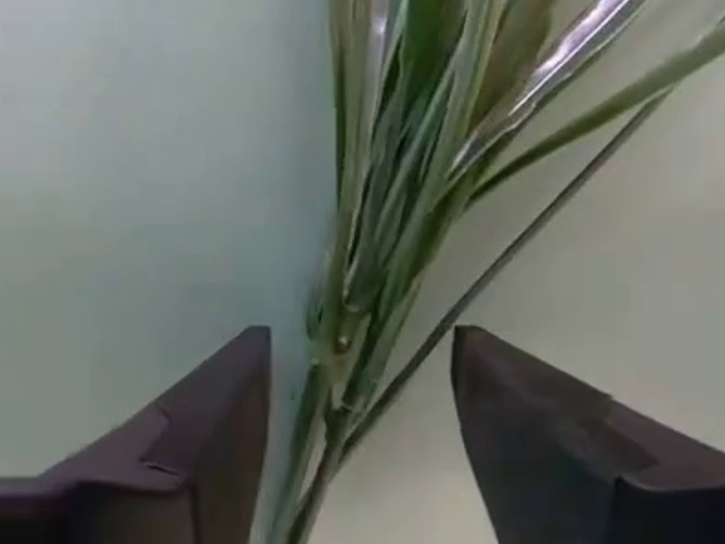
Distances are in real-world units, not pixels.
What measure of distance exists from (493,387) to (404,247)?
3.1 centimetres

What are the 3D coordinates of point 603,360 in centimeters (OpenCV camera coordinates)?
(4.9, 1.8, 12.4)

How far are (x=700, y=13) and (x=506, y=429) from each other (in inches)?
3.38

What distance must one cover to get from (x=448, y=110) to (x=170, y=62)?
0.158ft

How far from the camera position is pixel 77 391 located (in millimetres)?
104

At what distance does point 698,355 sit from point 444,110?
7.6 cm

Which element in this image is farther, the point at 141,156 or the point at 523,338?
the point at 523,338

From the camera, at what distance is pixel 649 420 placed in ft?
0.240

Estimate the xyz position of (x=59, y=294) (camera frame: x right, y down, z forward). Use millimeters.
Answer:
(-53, 4, 100)

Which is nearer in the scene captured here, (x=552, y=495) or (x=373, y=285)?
(x=552, y=495)

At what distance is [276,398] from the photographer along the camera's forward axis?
0.112 m

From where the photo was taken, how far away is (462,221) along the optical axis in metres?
0.112

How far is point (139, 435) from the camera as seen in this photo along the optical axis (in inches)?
2.54

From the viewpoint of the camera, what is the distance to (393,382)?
116mm

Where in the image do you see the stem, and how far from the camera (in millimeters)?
(324,471), 116 millimeters

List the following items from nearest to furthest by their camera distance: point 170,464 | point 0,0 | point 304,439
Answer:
1. point 170,464
2. point 0,0
3. point 304,439

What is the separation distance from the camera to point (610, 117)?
11.4cm

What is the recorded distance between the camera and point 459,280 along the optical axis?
0.378 feet
